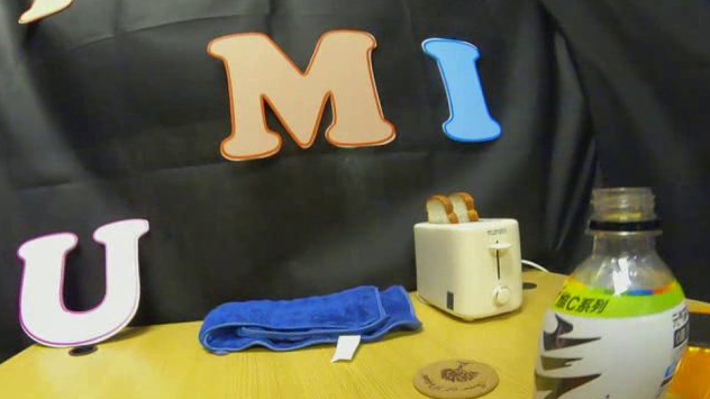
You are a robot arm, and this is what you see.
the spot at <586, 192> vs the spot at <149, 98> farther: spot at <586, 192>
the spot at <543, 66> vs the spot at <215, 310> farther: spot at <543, 66>
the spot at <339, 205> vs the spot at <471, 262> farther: spot at <339, 205>
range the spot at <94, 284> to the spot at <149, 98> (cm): 47.7
